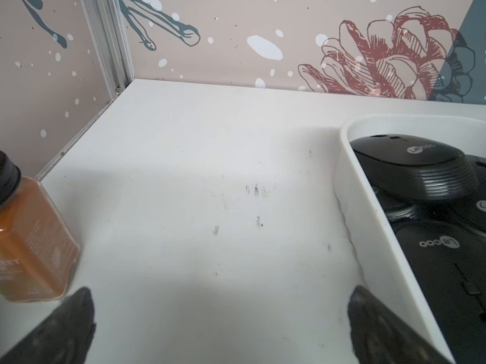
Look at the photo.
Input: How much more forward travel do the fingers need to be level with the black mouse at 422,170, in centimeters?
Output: 9.4 cm forward.
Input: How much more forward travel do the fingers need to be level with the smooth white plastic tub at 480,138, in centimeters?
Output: 15.7 cm forward.
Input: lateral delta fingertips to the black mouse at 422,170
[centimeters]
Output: Should be 14.4 cm to the right.
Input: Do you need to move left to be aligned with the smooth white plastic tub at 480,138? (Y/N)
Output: N
